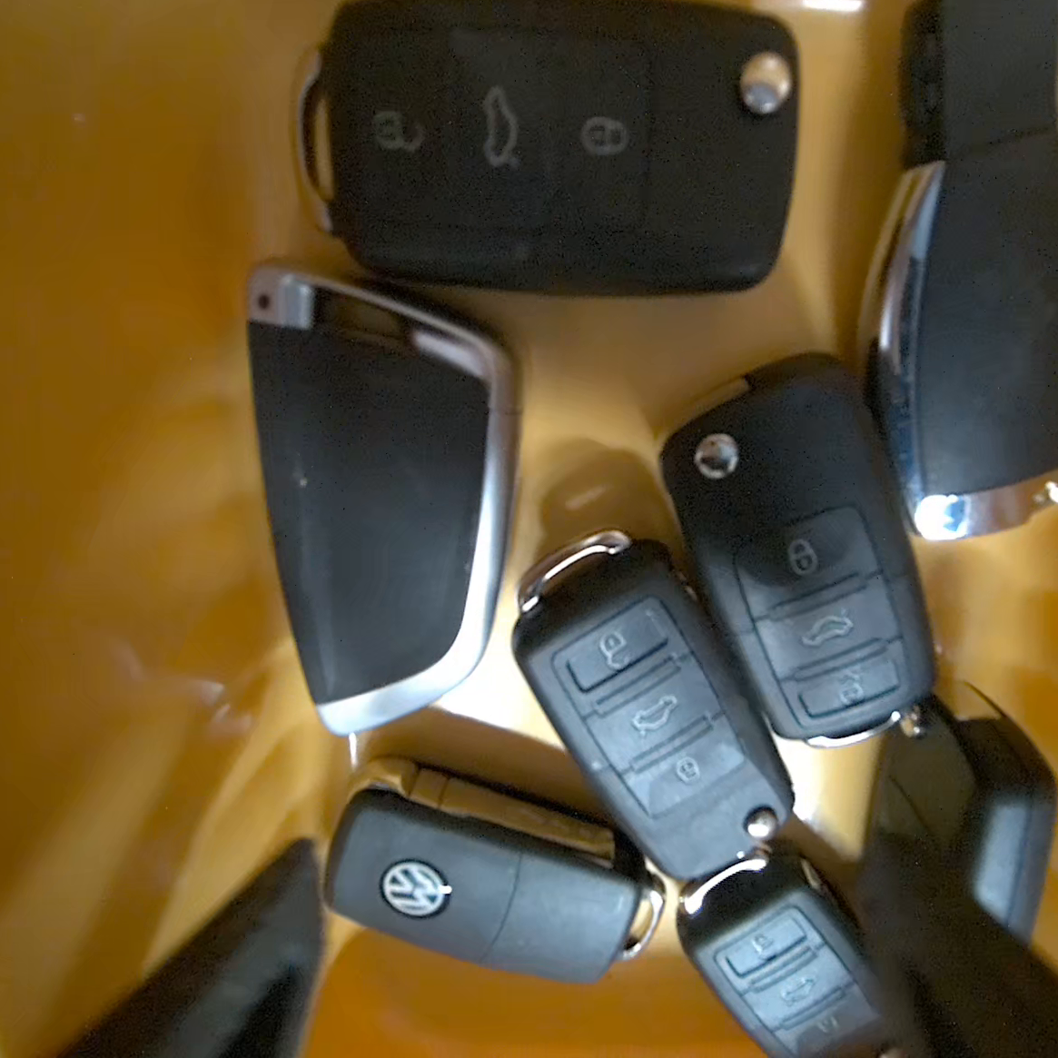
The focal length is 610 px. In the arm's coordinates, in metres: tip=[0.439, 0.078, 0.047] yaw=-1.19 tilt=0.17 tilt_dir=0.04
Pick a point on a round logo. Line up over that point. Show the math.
Round logo: pixel (416, 889)
Where the gripper would land: (581, 781)
Error right in the picture: about -0.033 m
Error up in the picture: about -0.026 m
Picture right, in the arm's axes = (cos(yaw), sin(yaw)) = (cos(-1.19), sin(-1.19)) = (0.372, -0.928)
Picture up, in the arm's axes = (-sin(yaw), cos(yaw)) = (0.928, 0.372)
Move = error right * picture right + error up * picture up = -0.033 * (0.372, -0.928) + (-0.026) * (0.928, 0.372) = (-0.036, 0.021) m
Target = tip + move = (0.439, 0.078) + (-0.036, 0.021) = (0.403, 0.099) m
Length of the move = sqrt((-0.036)^2 + 0.021^2) = 0.042 m
Lined up before the move (within 0.02 m)? 0.042 >= 0.02, so no
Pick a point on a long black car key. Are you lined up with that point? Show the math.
Long black car key: pixel (561, 136)
Where the gripper would land: (581, 781)
Error right in the picture: about -0.001 m
Error up in the picture: about 0.099 m
Picture right, in the arm's axes = (cos(yaw), sin(yaw)) = (cos(-1.19), sin(-1.19)) = (0.372, -0.928)
Picture up, in the arm's axes = (-sin(yaw), cos(yaw)) = (0.928, 0.372)
Move = error right * picture right + error up * picture up = -0.001 * (0.372, -0.928) + 0.099 * (0.928, 0.372) = (0.092, 0.038) m
Target = tip + move = (0.439, 0.078) + (0.092, 0.038) = (0.531, 0.116) m
Length of the move = sqrt(0.092^2 + 0.038^2) = 0.100 m
Lined up (within 0.02 m)? 0.100 >= 0.02, so no
